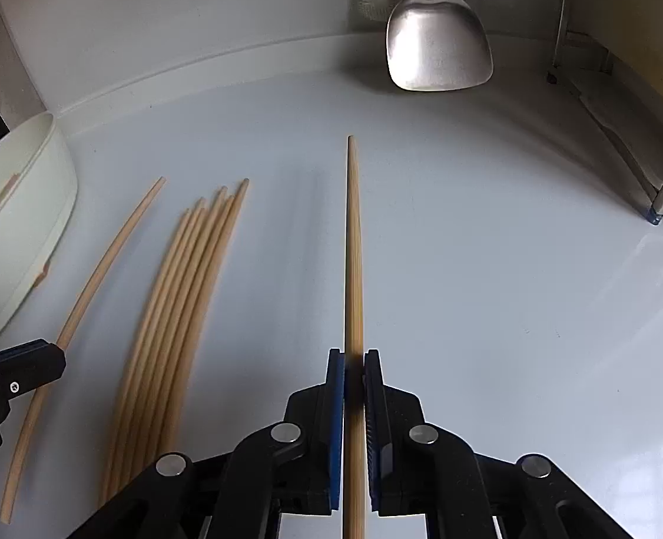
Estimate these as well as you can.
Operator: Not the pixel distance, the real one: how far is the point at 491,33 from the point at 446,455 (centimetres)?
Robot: 39 centimetres.
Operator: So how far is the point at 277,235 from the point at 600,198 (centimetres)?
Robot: 22 centimetres.
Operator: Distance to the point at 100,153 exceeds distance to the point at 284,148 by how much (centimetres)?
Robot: 7 centimetres.
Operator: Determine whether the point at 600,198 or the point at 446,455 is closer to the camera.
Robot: The point at 446,455.
